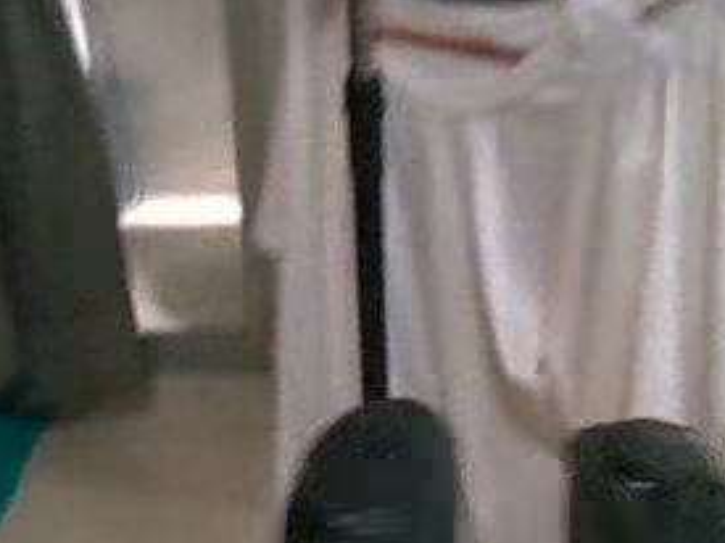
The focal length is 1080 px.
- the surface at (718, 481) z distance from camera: 79mm
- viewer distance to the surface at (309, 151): 832mm
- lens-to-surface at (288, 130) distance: 849mm
